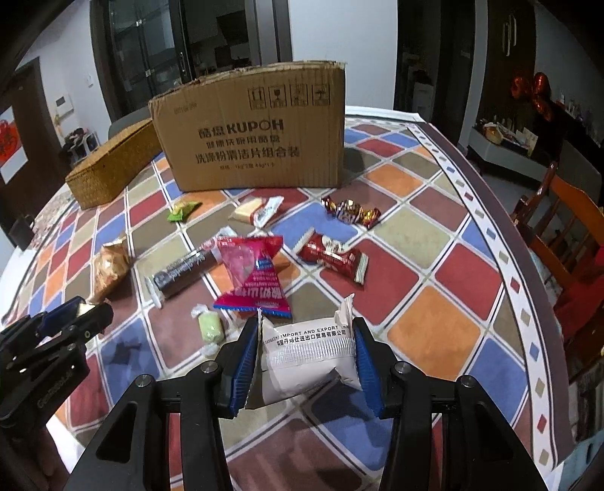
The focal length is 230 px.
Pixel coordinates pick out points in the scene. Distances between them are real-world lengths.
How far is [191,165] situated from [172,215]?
0.070 metres

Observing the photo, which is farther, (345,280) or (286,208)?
(286,208)

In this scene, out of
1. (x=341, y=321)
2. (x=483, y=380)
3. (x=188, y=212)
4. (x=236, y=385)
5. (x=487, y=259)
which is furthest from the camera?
(x=188, y=212)

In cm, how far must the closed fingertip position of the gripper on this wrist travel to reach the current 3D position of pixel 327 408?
6.1

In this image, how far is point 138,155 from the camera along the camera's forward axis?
0.375 m

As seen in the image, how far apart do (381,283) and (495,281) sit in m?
0.129

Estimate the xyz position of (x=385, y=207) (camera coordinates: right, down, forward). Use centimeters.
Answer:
(9.0, -5.9, 24.9)

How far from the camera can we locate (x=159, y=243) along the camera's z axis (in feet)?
0.781

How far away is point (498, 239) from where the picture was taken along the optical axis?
0.210 m

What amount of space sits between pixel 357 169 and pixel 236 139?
0.171 m

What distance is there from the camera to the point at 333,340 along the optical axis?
0.092 metres

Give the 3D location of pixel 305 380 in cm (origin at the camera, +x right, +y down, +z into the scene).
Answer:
(0.0, 5.0, 8.7)

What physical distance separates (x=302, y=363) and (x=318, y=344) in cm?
1.0

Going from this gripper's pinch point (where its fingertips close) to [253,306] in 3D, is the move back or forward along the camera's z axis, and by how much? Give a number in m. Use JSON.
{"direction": "forward", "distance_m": 0.035}

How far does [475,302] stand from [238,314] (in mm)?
207

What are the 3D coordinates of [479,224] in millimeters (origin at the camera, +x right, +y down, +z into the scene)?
(215, -44, 227)

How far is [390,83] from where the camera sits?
3.257 ft

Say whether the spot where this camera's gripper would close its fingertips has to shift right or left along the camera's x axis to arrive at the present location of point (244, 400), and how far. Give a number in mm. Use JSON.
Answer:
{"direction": "left", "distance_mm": 23}

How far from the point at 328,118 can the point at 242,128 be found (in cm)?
9.3

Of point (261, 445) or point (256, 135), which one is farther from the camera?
point (256, 135)

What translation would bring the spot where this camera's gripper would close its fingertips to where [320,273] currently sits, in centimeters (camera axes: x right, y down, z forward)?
(1.1, -2.5, 6.9)

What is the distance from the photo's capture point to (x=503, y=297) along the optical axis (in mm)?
164

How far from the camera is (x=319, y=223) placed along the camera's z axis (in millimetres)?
238

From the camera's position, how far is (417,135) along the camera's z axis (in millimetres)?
409

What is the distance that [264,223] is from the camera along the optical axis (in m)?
0.229

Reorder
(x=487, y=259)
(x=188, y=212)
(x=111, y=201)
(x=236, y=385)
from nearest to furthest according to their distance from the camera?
(x=236, y=385) < (x=487, y=259) < (x=188, y=212) < (x=111, y=201)

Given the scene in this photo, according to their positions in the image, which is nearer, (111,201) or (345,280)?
(345,280)
